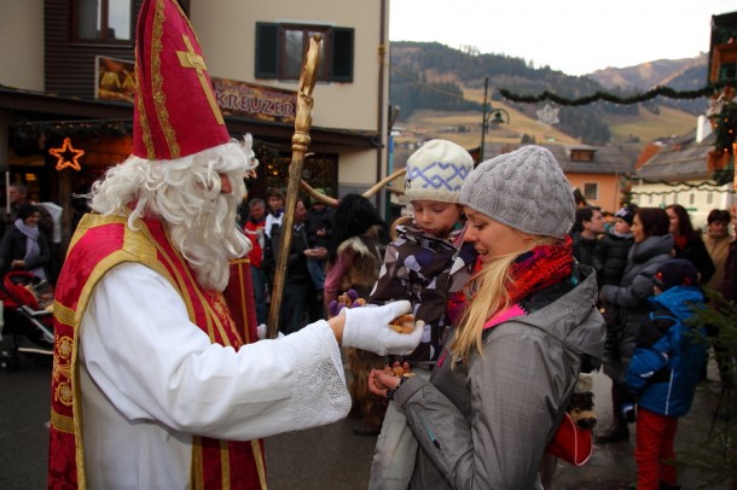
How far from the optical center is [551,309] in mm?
1551

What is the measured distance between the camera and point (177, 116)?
5.40ft

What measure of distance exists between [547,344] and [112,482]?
130cm

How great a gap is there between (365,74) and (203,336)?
14.4 m

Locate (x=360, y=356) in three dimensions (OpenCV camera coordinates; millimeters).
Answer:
(-66, 935, 4699)

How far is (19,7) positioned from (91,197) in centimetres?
1368

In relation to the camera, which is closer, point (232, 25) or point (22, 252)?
point (22, 252)

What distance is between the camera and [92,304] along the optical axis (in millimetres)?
1506

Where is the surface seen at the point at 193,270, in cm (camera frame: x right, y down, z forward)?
(-56, 8, 182)

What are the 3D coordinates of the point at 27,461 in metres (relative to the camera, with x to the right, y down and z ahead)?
(-2.52, 1.60, 4.14)

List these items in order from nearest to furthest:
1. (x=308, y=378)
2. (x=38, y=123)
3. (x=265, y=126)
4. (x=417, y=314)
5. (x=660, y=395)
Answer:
(x=308, y=378)
(x=417, y=314)
(x=660, y=395)
(x=38, y=123)
(x=265, y=126)

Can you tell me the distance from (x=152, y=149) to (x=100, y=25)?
1389 cm

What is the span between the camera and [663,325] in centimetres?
362

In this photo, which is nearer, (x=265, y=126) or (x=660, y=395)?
(x=660, y=395)

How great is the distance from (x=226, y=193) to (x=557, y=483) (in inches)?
135

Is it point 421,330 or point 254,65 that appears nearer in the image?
point 421,330

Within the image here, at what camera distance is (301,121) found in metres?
2.24

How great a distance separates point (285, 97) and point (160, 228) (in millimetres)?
12336

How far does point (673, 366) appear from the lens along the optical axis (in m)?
3.62

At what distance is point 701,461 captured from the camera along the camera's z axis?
3279 mm

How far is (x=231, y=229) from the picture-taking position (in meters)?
1.86

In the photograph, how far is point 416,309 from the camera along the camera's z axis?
8.79 ft

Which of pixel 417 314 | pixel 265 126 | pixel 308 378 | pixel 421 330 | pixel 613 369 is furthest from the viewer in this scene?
pixel 265 126
